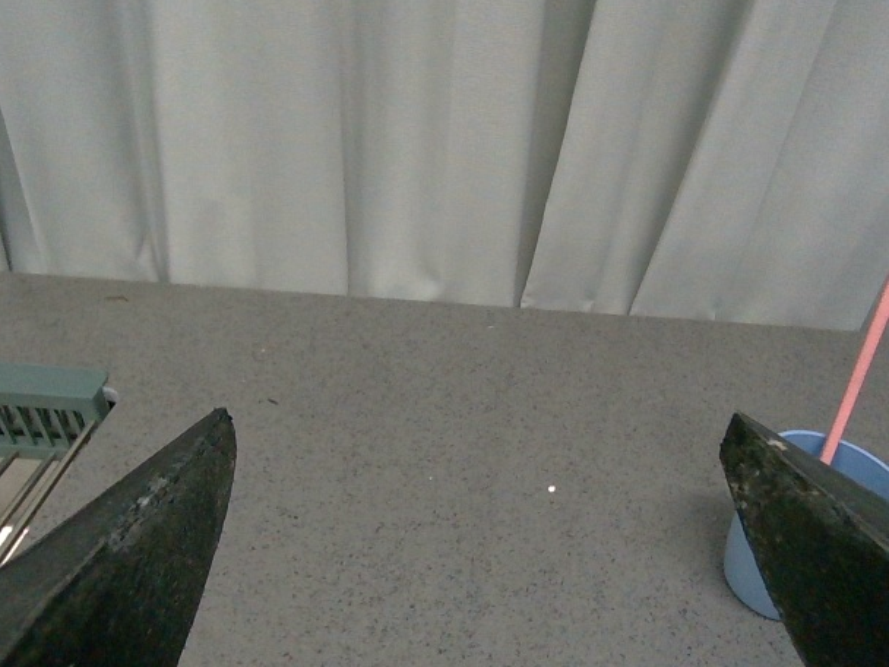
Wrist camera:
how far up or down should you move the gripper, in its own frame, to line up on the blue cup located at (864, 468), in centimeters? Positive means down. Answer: 18.2
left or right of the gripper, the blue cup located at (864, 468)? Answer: right
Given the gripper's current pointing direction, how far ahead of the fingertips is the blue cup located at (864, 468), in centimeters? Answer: 18.2
